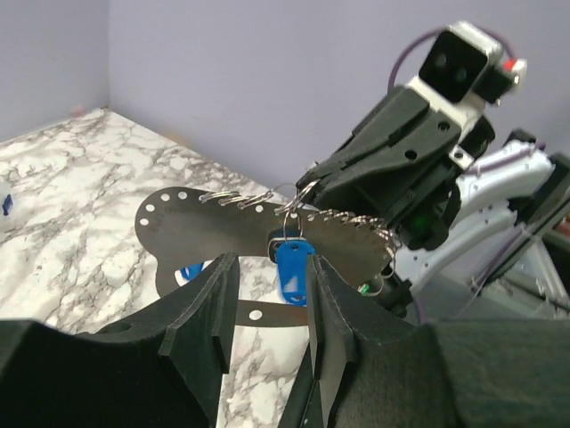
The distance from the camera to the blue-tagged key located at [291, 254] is 191 mm.
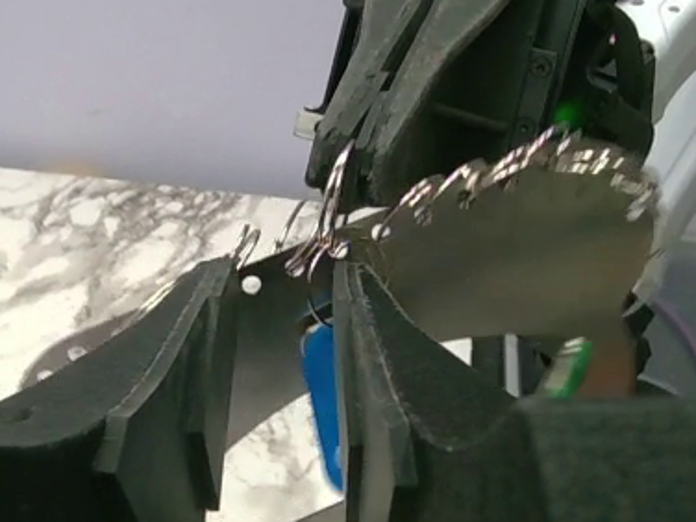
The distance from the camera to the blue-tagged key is 151 mm.
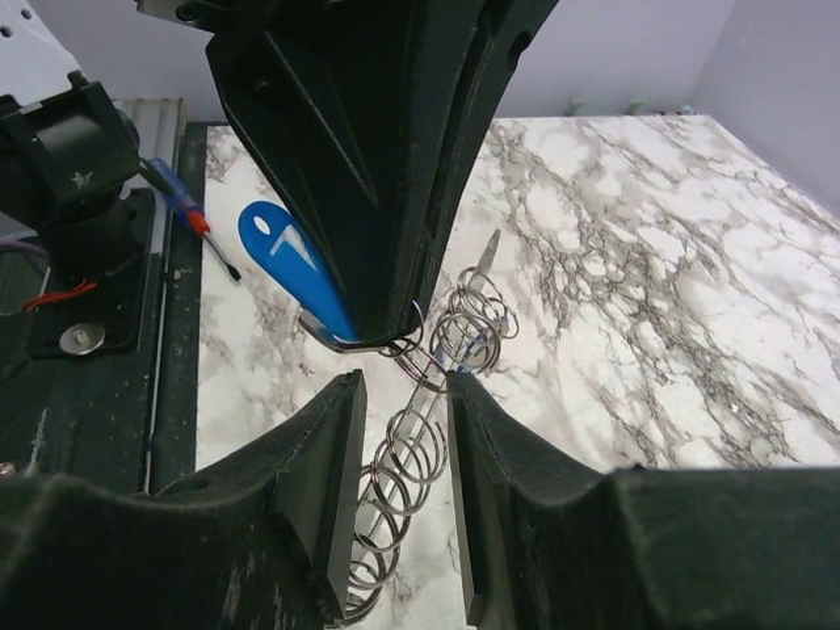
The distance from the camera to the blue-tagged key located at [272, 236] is 132 mm.
